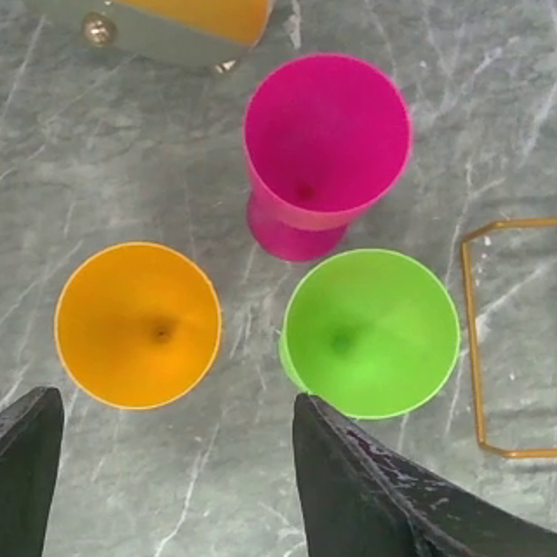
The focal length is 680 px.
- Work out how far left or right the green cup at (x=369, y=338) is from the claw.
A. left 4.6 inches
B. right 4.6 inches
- B
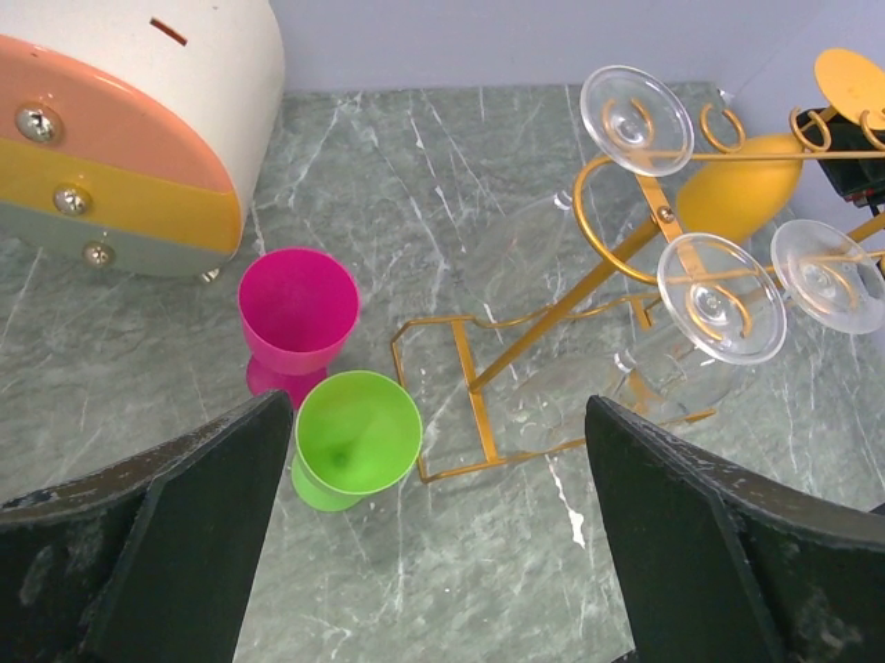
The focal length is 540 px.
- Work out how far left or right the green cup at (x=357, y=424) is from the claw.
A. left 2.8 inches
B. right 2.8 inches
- A
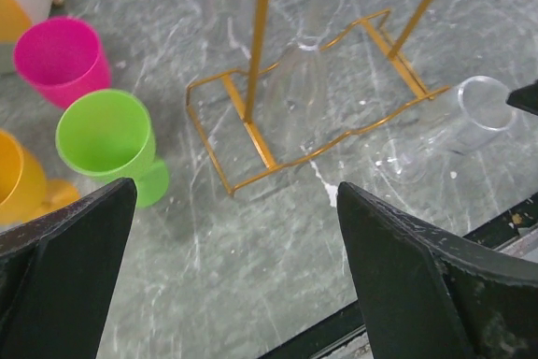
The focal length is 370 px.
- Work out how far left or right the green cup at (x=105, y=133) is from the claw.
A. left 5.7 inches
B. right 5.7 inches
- A
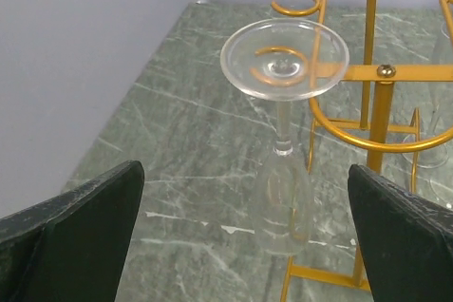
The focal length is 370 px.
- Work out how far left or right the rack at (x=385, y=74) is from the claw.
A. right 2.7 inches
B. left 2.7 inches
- A
